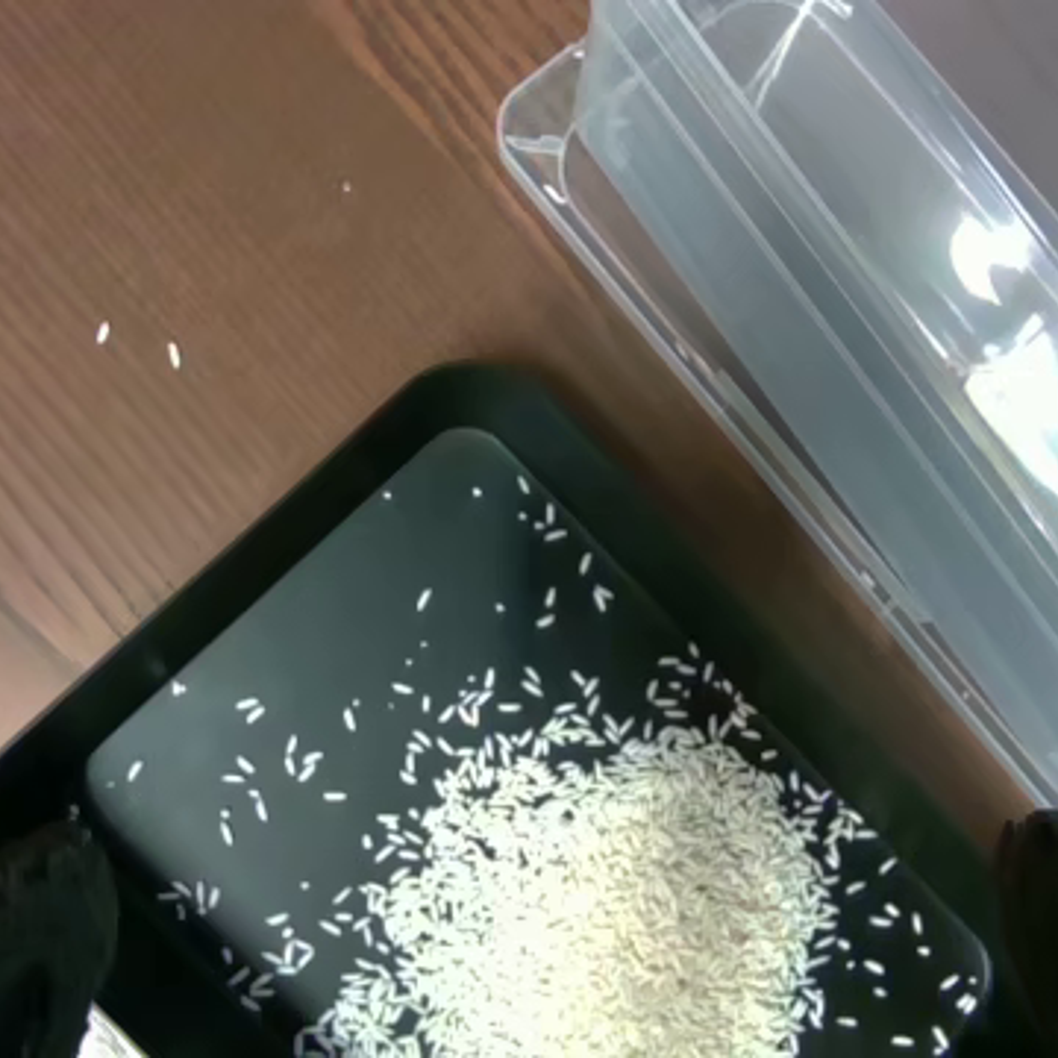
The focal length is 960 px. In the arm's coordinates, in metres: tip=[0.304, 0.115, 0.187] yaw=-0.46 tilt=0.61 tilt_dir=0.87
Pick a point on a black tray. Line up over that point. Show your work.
Black tray: at (171, 1009)
Going straight down, the gripper lands at: (437, 729)
Error right in the image ≈ -0.071 m
Error up in the image ≈ -0.078 m
Image right, in the arm's axes = (cos(yaw), sin(yaw)) = (cos(-0.46), sin(-0.46)) = (0.896, -0.444)
Image up, in the arm's axes = (-sin(yaw), cos(yaw)) = (0.444, 0.896)
Move = error right * image right + error up * image up = -0.071 * (0.896, -0.444) + (-0.078) * (0.444, 0.896) = (-0.098, -0.038) m
Target = tip + move = (0.304, 0.115) + (-0.098, -0.038) = (0.206, 0.077) m
Distance to move = sqrt((-0.098)^2 + (-0.038)^2) = 0.105 m
Lined up before the move (within 0.02 m)? 0.105 >= 0.02, so no
